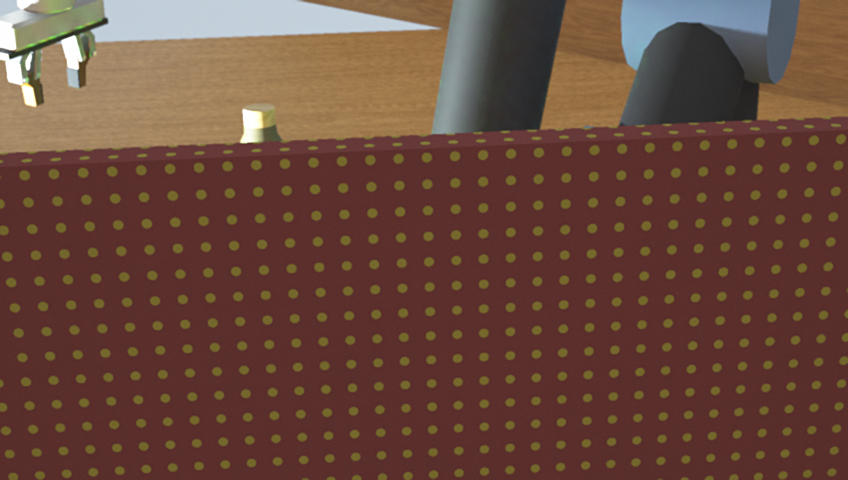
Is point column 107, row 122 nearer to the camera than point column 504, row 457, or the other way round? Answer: Looks like point column 504, row 457.
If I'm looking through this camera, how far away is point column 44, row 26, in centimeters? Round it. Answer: Around 115 centimeters.
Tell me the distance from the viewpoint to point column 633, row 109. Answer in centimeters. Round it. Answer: Close to 87 centimeters.
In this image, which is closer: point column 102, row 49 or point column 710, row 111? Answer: That's point column 710, row 111.
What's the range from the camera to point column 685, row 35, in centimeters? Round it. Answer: Approximately 87 centimeters.
